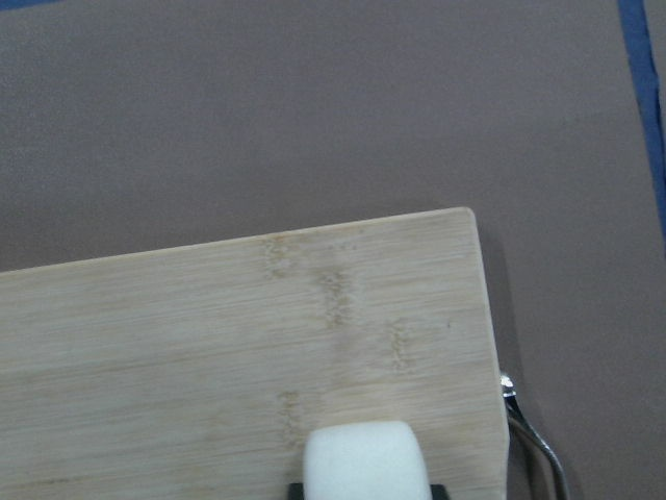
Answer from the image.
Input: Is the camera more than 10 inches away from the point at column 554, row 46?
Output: no
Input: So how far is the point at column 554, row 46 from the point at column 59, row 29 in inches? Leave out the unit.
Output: 7.6
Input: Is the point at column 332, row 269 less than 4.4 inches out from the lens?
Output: no
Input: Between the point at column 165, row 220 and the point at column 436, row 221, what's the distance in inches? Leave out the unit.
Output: 3.9
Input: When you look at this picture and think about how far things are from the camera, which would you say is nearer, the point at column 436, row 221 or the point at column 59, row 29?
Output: point at column 436, row 221
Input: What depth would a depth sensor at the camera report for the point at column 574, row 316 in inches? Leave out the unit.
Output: 7.1
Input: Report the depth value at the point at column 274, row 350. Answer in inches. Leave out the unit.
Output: 6.3
